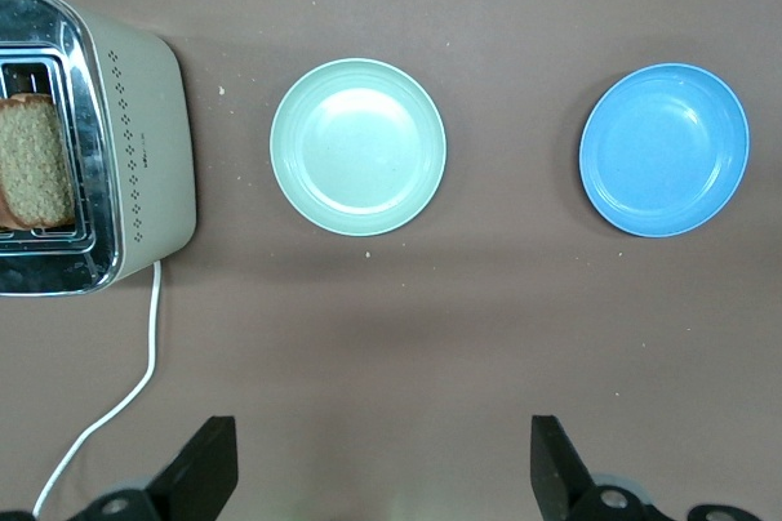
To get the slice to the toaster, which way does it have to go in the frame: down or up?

Up.

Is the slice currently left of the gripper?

Yes.

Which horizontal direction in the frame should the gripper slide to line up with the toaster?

Left.

